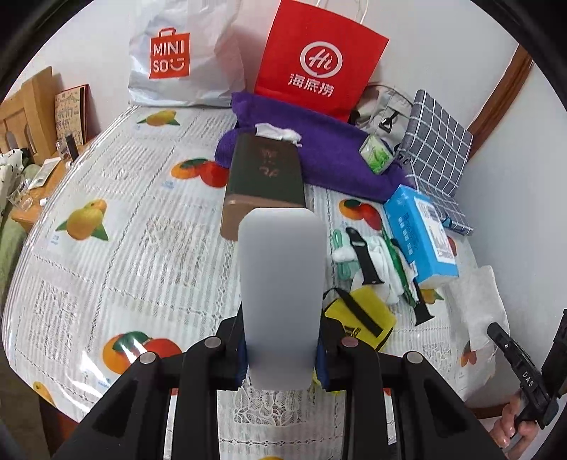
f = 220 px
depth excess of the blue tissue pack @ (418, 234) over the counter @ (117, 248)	0.08m.
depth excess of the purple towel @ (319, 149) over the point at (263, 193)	0.18m.
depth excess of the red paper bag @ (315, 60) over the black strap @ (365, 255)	0.05m.
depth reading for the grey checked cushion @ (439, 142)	0.38m.
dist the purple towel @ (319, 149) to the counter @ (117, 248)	0.36m.
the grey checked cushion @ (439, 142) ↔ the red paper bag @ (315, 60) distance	0.35m.
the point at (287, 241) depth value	0.07m.
